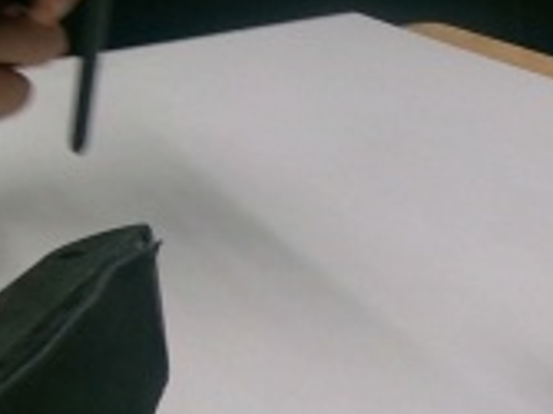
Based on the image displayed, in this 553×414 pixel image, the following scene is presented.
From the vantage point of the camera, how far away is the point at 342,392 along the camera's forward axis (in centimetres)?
24.2

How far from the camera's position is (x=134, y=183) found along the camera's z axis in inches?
15.85

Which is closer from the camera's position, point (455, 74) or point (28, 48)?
point (28, 48)

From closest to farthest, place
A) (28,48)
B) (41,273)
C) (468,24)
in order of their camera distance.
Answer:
(41,273) < (28,48) < (468,24)

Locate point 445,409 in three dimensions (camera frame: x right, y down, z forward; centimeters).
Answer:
(5.5, 6.6, 22.9)

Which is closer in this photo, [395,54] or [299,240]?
[299,240]

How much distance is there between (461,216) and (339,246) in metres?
0.065

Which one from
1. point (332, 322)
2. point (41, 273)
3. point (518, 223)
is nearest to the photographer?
point (41, 273)

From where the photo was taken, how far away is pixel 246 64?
587 mm

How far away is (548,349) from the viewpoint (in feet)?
0.816

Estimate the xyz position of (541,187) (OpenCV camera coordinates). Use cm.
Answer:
(14.0, -1.1, 36.3)

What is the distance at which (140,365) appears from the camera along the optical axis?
0.086 metres

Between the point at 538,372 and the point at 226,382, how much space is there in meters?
0.107

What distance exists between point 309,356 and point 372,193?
133 mm

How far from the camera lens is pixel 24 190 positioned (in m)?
0.403

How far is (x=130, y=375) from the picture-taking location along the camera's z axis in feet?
0.276

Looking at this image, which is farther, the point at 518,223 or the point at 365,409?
the point at 518,223

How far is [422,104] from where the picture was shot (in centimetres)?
48.6

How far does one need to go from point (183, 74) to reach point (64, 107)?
0.095 meters

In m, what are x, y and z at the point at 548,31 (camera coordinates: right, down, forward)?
(0.628, -0.410, 1.585)

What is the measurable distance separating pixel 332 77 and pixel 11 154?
226mm

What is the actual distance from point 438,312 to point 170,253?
12.5 centimetres

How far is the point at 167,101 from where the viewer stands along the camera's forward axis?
520 mm
